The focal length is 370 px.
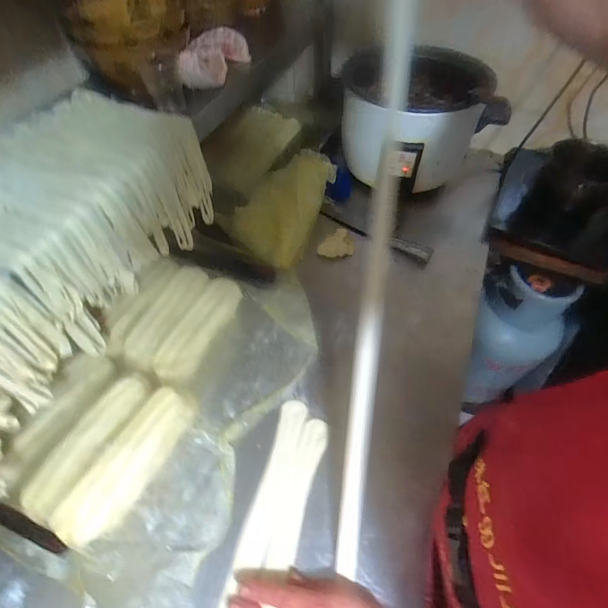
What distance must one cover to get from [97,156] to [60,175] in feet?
0.180

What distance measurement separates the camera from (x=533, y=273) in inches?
39.46

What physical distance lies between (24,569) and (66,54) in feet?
2.317

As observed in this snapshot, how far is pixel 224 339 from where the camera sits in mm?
654

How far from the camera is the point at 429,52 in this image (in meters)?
0.955

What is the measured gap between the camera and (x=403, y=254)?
0.783 meters

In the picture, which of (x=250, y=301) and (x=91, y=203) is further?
(x=250, y=301)

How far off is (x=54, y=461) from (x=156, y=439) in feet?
0.418

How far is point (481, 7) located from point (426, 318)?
678 mm

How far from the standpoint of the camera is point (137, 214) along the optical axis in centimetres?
49.7

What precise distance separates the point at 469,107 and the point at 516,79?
23.7 centimetres

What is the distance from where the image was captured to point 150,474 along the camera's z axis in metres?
0.518

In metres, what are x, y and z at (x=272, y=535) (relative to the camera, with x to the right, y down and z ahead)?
(-0.043, 0.314, 0.495)

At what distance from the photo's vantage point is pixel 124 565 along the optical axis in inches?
18.03

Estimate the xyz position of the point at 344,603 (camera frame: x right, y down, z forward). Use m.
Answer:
(0.047, 0.342, 0.418)

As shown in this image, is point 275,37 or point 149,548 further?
point 275,37

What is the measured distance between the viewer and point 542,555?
239 mm

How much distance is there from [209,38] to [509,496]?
0.815m

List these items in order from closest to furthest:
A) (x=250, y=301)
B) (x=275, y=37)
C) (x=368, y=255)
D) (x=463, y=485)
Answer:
1. (x=463, y=485)
2. (x=250, y=301)
3. (x=368, y=255)
4. (x=275, y=37)

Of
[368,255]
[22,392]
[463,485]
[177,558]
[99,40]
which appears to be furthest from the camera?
[368,255]

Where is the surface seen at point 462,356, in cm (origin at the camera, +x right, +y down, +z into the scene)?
(30.8, 10.1, 70.9)

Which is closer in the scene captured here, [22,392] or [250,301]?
[22,392]

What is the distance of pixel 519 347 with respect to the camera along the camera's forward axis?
1.080 m
